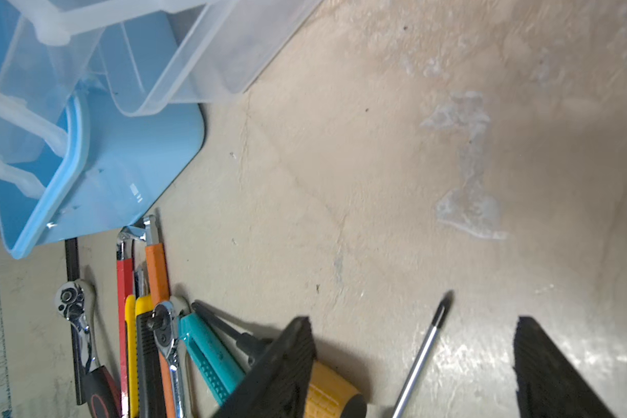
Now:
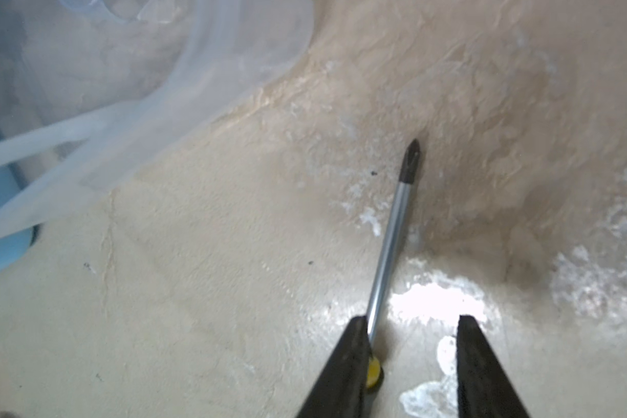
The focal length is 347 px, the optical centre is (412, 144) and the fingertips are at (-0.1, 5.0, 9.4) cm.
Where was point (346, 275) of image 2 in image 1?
[390, 111]
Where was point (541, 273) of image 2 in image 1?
[531, 68]
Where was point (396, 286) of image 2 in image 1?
[424, 111]
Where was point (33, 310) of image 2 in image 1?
[199, 197]
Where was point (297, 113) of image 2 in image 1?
[356, 2]
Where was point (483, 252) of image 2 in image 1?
[485, 64]
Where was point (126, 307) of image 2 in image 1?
[252, 179]
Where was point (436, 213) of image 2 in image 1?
[449, 44]
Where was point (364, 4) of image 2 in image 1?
out of view
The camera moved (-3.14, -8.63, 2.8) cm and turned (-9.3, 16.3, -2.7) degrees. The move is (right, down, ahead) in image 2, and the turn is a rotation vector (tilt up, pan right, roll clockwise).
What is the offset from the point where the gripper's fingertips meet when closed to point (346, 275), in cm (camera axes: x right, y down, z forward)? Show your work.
In image 1: (390, 111)
Lens distortion: small
With the camera's turn undone = (390, 111) rotated by (9.3, -16.3, 2.7) degrees = (287, 45)
Shift in y = 45 - 275 = -230 px
Pixels from centre = 45 - 144 = -99 px
Depth = (focal length · move down - pixels from centre · move ahead) / shift = (347 · (-8.63) - (-99) · 2.8) / (-230) = (-2994.61 - (-277.2)) / (-230) = -2717.41 / (-230) = 11.8 cm
Right of the camera ≈ -2.3 cm
Down from the camera ≈ 4.2 cm
From the fingertips = (right, down, depth) - fingertips = (-2.3, 4.2, 11.8) - (-0.1, 5.0, 9.4) = (-2.2, -0.8, 2.4) cm
Is that point where the fingertips would close? no
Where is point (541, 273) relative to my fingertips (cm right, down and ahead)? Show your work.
In image 1: (531, 68)
Lens distortion: small
With the camera's turn undone = (531, 68) rotated by (9.3, -16.3, 2.7) degrees = (435, 16)
Shift in y = 16 - 273 = -257 px
Pixels from centre = 16 - 144 = -128 px
Depth = (focal length · move down - pixels from centre · move ahead) / shift = (347 · (-8.63) - (-128) · 2.8) / (-257) = (-2994.61 - (-358.4)) / (-257) = -2636.21 / (-257) = 10.3 cm
Right of the camera ≈ 3.8 cm
Down from the camera ≈ 3.6 cm
From the fingertips = (right, down, depth) - fingertips = (3.8, 3.6, 10.3) - (-0.1, 5.0, 9.4) = (3.9, -1.4, 0.9) cm
Is that point where the fingertips would close? maybe
